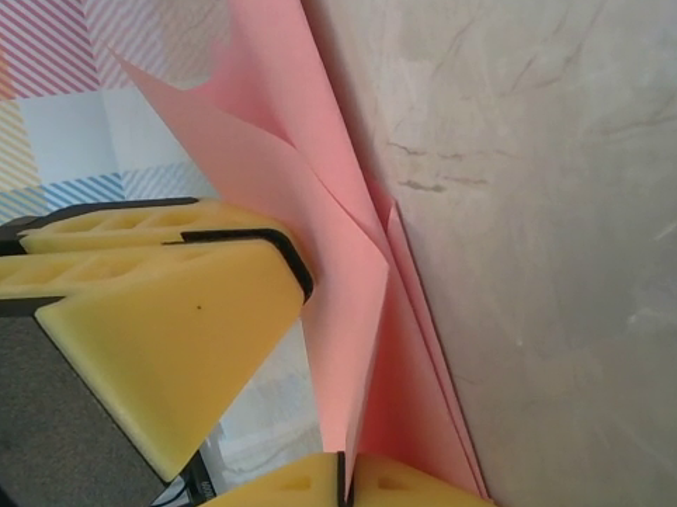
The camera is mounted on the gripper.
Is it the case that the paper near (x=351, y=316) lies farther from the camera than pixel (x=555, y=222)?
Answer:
Yes.
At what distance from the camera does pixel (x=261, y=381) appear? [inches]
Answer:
7.2in.
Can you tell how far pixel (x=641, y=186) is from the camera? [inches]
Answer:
1.7in.
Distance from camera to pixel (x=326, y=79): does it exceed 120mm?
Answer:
No.
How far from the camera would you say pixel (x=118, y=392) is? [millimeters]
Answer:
84mm.
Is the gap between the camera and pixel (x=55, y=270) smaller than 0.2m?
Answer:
Yes.
